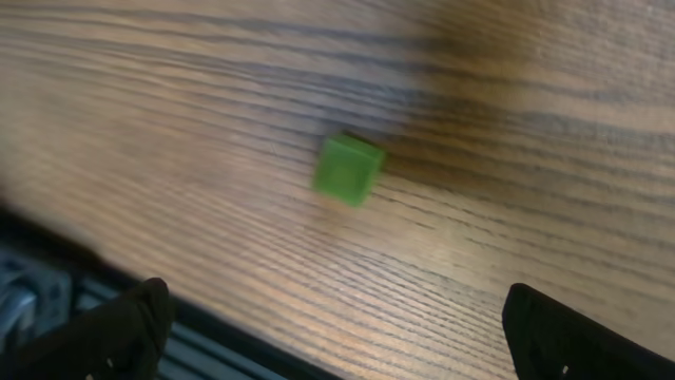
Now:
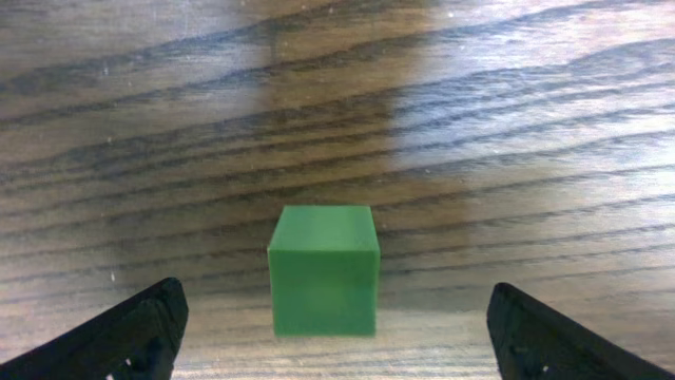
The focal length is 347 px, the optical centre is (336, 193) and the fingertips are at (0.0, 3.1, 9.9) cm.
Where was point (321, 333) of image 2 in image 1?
[332, 192]
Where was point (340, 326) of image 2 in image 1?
[343, 192]
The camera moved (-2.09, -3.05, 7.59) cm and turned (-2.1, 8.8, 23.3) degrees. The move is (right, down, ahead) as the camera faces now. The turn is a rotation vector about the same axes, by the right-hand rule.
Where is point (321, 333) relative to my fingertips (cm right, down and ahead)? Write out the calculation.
Match in image 1: (332, 192)
Lens distortion: small
Without the rotation = (332, 192) rotated by (2.1, -8.8, -23.3) degrees = (277, 192)
Shift in y = 192 − 333 = -141 px
Pixels from centre = 192 − 193 = -1 px
Depth = (focal length × move down − pixels from centre × move ahead) ÷ shift = (347 × (-3.05) − (-1) × 7.59) ÷ (-141) = (-1058.35 − (-7.59)) ÷ (-141) = -1050.76 ÷ (-141) = 7.5 cm
Right of the camera = (x − centre x) × depth ÷ focal length = (321 − 336) × 7.5 ÷ 347 = -0.3 cm
Down from the camera = (y − centre y) × depth ÷ focal length = (333 − 193) × 7.5 ÷ 347 = 3.0 cm
From the fingertips = (right, down, depth) − fingertips = (-0.3, 3.0, 7.5) − (0.0, 3.1, 9.9) = (-0.3, -0.1, -2.4) cm
Would closing now pinch that exact spot? maybe
